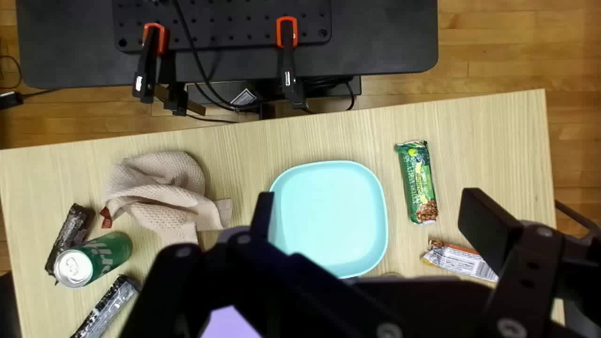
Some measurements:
| nearer to lens (the point at x=52, y=36 / the point at x=22, y=105) | The point at x=52, y=36. |
| distance from the point at x=307, y=238 to the point at x=22, y=105 | 136 cm. |
| the point at x=43, y=265 range from camera | 58 cm. |
